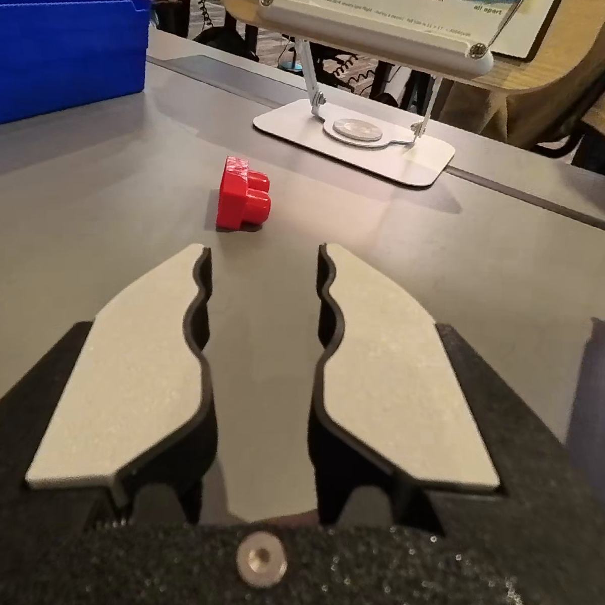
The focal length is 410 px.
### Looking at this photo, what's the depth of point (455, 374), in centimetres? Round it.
8 centimetres

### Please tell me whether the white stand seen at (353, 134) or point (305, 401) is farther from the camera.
The white stand seen at (353, 134)

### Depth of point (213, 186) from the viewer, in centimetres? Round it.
36 centimetres

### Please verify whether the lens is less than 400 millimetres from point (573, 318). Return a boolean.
True

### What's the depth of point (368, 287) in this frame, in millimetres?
107 millimetres

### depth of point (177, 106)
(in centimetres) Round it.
48 centimetres

